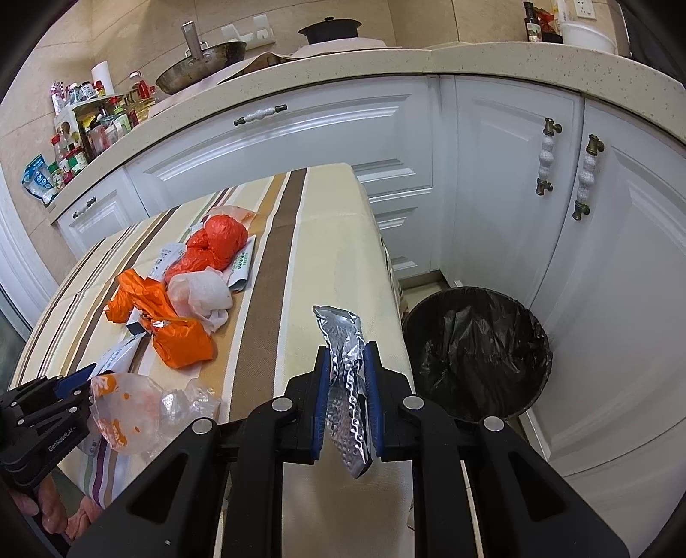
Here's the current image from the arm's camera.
**Question:** Determine the additional camera distance of point (421,79) over point (199,231). I need it in cm. Digits only.
**Answer:** 21.9

**Question:** Determine the additional camera distance of point (481,204) over point (130,280). I need it in cm. Digits only.
**Answer:** 36.2

**Question:** Determine the additional camera distance of point (549,384) over point (146,309). I need it in cm. Digits only.
**Answer:** 21.5

**Question:** Please report the distance between the lens and point (336,330). I need it in cm. Digits only.
**Answer:** 12.8

**Question:** What's the straight distance from point (336,330) over to point (130,280) (cm)? Digits only.
**Answer:** 15.8

